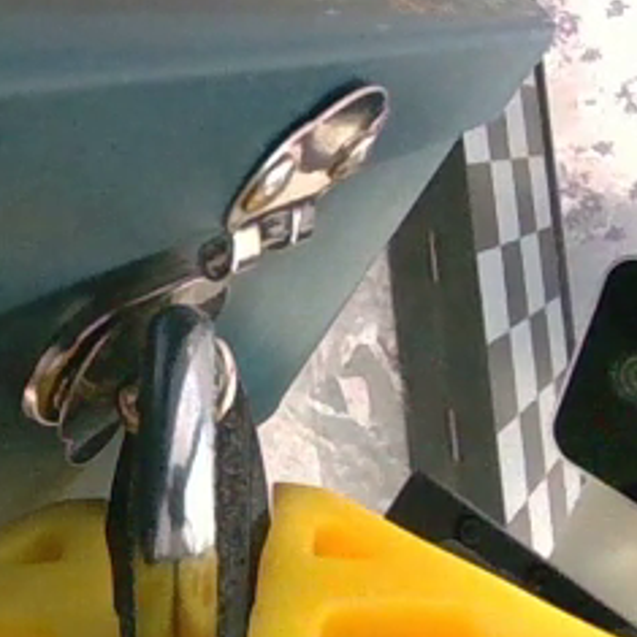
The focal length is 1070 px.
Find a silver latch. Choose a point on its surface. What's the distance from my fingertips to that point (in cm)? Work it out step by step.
Where the fingertips would meet: pixel (177, 564), depth ≈ 9.3 cm
Silver latch: pixel (85, 372), depth ≈ 8.8 cm
Forward = object depth - fingertip depth = 8.8 - 9.3 = -0.5 cm
Right of the fingertips ≈ -0.8 cm
Down from the fingertips ≈ -1.8 cm
Distance = sqrt(forward^2 + right^2 + down^2) = sqrt((-0.5)^2 + (-0.8)^2 + (-1.8)^2) = 2.0 cm
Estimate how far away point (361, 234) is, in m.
0.145
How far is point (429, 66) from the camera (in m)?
0.113
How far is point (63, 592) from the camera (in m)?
0.073
